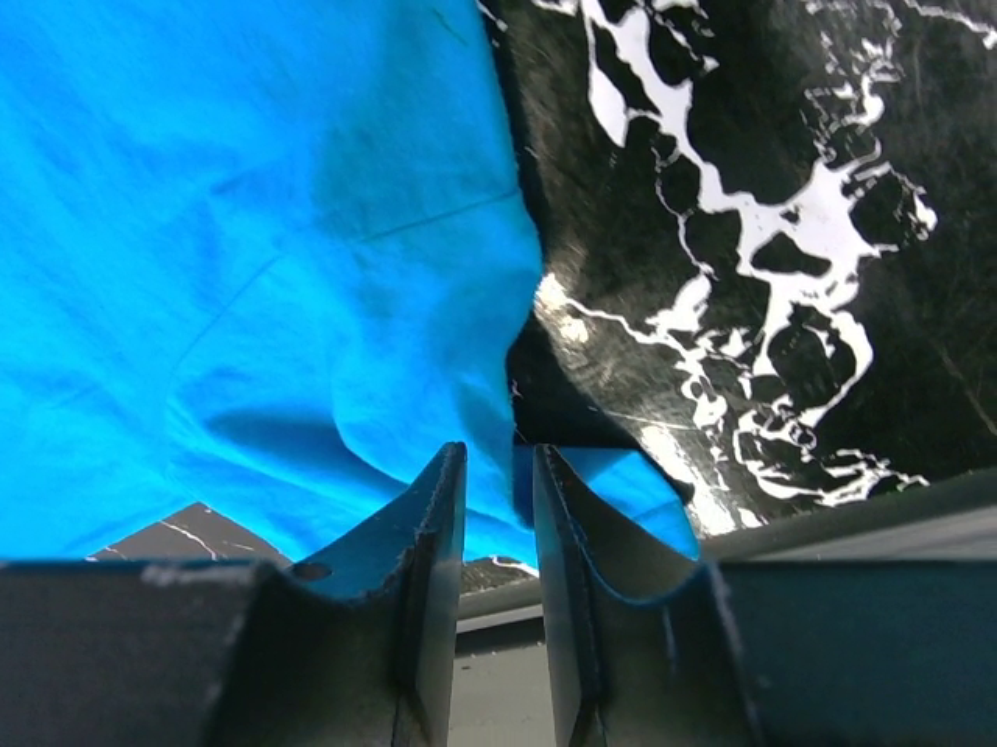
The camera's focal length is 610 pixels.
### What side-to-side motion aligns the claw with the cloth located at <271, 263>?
6.0cm to the left

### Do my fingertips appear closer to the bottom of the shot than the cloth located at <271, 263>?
yes

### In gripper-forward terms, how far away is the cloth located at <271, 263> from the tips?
4.8cm

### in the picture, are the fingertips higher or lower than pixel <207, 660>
higher

